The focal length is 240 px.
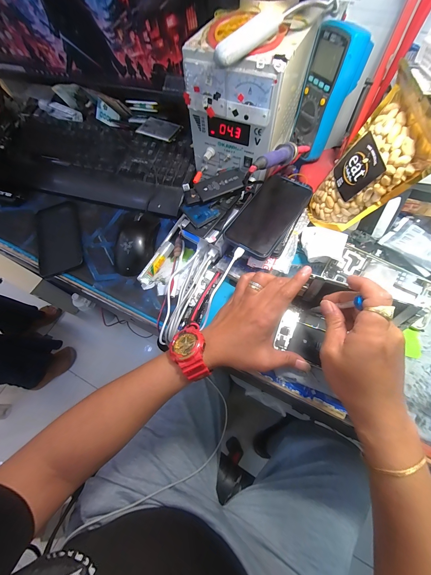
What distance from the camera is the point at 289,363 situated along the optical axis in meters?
0.318

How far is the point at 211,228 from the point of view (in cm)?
37.3

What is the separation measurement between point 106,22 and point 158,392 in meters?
0.616

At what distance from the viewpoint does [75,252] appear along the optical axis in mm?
439

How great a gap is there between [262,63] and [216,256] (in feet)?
0.842

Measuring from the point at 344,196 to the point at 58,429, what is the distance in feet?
1.580

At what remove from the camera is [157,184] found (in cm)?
45.6

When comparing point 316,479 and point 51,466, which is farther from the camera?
point 316,479

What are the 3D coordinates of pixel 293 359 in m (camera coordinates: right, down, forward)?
(0.106, 0.097, 0.318)

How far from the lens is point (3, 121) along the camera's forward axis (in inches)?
19.83

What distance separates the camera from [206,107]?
0.349 meters

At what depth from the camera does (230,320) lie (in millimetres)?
322

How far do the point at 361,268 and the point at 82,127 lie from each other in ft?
2.111

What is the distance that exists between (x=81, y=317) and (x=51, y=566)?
1.224 meters

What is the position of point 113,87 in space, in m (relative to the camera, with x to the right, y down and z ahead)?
(-0.220, -0.435, 0.512)

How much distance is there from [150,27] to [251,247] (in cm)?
41.4

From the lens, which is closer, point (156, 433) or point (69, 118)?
point (156, 433)

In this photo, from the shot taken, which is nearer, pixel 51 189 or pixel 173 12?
pixel 173 12

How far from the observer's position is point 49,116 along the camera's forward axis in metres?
0.567

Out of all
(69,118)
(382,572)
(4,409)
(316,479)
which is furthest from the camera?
(4,409)

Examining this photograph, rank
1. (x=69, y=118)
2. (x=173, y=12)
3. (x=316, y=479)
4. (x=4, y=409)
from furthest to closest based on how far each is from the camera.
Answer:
(x=4, y=409) → (x=69, y=118) → (x=316, y=479) → (x=173, y=12)

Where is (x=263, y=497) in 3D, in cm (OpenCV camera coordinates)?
(9.9, 43.3, 48.8)

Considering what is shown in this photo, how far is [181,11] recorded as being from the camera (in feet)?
1.194
